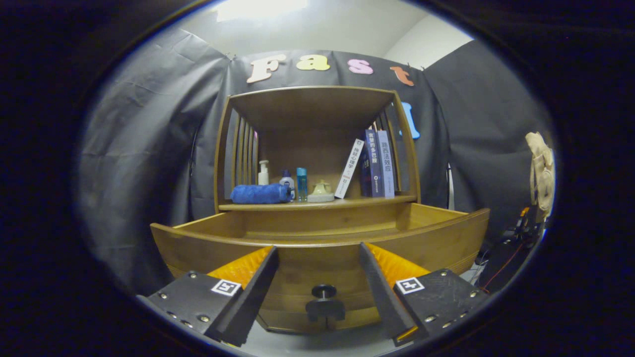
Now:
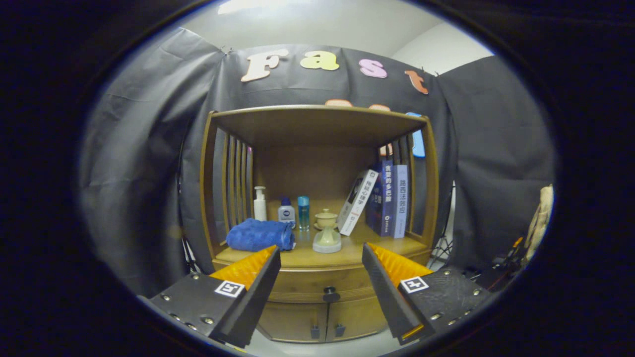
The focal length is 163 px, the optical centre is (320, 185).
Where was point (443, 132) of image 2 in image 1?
[430, 118]
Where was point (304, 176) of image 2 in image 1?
[303, 155]
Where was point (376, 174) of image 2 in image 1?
[362, 142]
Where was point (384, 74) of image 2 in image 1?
[370, 71]
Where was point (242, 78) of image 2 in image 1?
[247, 80]
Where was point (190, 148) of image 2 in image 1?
[203, 137]
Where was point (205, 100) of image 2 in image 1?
[216, 98]
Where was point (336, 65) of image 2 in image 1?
[327, 66]
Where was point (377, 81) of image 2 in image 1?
[364, 77]
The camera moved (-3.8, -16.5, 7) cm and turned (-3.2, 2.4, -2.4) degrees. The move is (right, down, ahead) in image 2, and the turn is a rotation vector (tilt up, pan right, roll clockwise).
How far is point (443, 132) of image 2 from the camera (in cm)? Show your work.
Same point in image 1: (430, 118)
Lens distortion: too large to triangulate
Estimated depth ≈ 78.2 cm
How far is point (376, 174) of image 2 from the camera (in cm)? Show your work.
Same point in image 1: (362, 142)
Lens distortion: too large to triangulate
Estimated depth ≈ 49.4 cm
